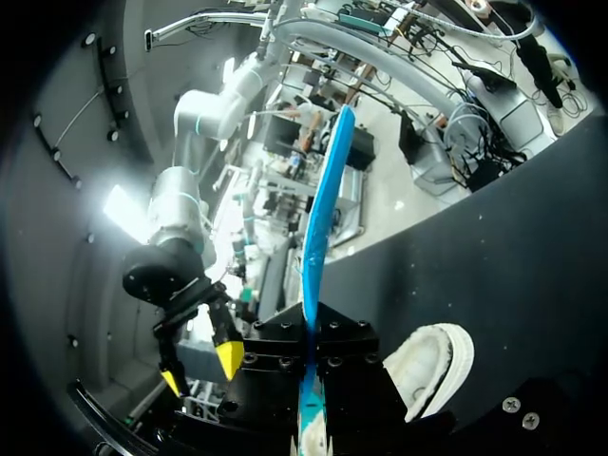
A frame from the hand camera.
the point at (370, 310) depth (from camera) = 34 cm
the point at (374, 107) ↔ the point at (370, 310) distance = 292 cm
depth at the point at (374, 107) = 235 cm
